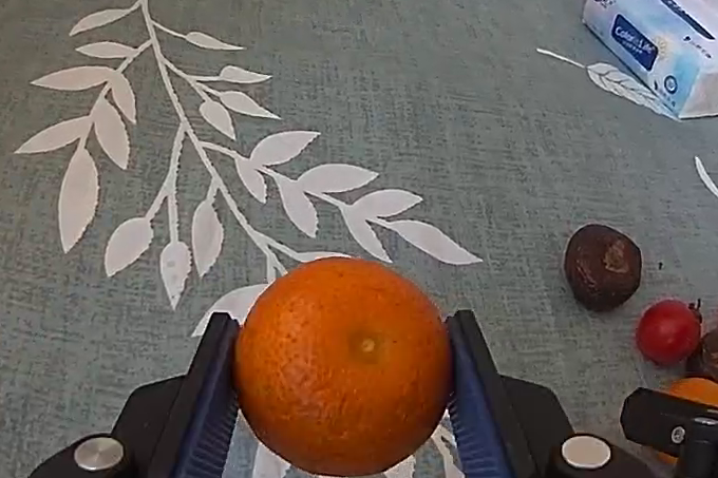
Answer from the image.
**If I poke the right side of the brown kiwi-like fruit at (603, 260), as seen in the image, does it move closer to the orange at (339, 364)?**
yes

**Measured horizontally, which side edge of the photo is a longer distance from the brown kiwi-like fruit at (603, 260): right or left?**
left

